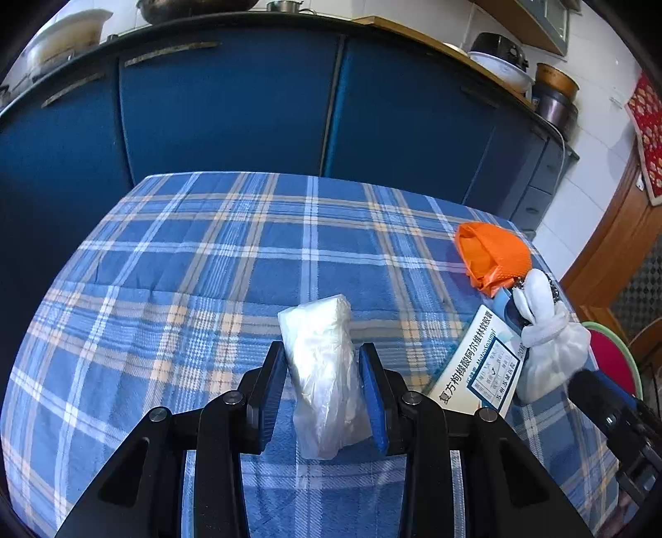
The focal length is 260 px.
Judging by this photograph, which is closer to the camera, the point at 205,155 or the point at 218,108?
the point at 218,108

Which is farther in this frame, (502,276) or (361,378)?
(502,276)

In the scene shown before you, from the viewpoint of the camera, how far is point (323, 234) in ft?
0.716

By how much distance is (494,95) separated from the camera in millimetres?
406

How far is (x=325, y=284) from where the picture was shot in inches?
7.03

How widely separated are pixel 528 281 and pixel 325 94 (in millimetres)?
424

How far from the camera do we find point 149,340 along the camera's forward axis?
129 mm

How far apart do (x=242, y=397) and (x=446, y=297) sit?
165 mm

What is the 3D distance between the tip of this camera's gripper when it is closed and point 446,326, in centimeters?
9.3

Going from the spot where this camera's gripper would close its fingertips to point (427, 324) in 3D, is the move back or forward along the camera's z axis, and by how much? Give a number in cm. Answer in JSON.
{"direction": "forward", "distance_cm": 3.3}

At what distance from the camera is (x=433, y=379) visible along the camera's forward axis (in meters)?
0.136

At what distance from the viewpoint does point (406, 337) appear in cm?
15.5

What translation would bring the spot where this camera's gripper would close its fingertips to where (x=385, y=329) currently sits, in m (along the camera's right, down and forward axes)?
(0.039, -0.005, 0.027)

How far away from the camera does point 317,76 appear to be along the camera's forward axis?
13.05 inches

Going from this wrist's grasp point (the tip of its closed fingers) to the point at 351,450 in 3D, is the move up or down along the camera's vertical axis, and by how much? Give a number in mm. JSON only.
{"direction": "down", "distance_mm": 48}

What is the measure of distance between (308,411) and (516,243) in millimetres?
221

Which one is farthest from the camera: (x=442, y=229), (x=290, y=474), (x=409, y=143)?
(x=409, y=143)

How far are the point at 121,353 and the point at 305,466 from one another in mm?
128

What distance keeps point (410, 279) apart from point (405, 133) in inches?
16.82

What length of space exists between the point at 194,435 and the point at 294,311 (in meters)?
0.072

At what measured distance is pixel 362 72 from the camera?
337 mm

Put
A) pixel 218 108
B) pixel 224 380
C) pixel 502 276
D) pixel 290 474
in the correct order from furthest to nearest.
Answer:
pixel 218 108 > pixel 502 276 > pixel 224 380 > pixel 290 474

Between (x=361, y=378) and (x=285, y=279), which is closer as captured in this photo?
(x=361, y=378)

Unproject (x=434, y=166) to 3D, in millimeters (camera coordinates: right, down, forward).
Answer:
(273, -289, 546)

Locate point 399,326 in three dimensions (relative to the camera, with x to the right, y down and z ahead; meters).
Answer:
(0.049, 0.028, 0.161)

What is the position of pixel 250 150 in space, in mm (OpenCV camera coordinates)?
(-135, -240, 402)

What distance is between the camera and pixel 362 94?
1.225ft
